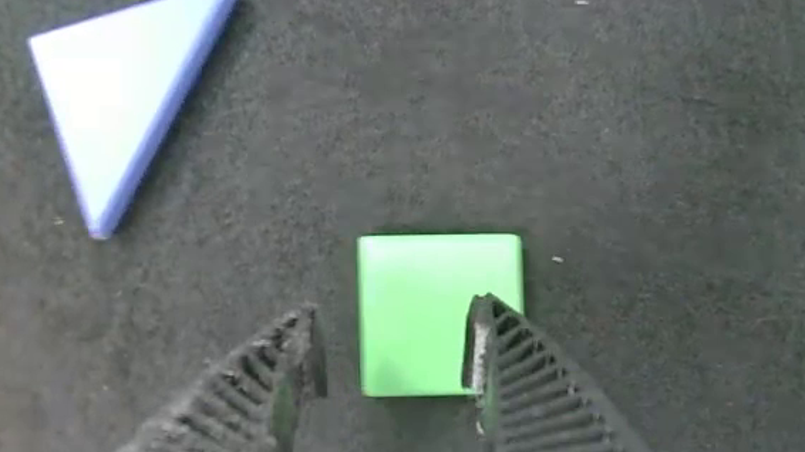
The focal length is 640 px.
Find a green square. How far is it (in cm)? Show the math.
Location: (420, 280)
Edge pixels: (440, 235), (440, 394)
Size in pixels = 394 - 235 = 159 px
True size: about 3.5 cm
Distance = focal length * true size / size in pixels = 640 * 3.5 / 159 = 14.1 cm
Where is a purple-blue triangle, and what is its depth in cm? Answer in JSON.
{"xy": [117, 71], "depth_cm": 14.6}
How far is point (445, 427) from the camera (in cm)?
14.9
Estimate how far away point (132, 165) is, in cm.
14.6
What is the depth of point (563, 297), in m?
0.15
